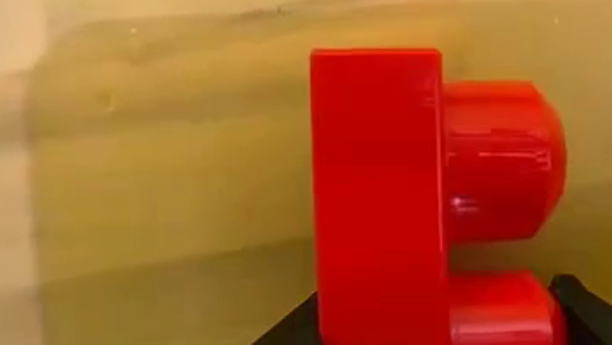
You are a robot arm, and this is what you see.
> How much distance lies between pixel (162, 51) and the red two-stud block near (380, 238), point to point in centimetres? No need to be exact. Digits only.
6
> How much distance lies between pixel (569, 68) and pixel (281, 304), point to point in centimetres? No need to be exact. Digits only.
7
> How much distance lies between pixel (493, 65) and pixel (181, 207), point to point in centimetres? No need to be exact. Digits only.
7
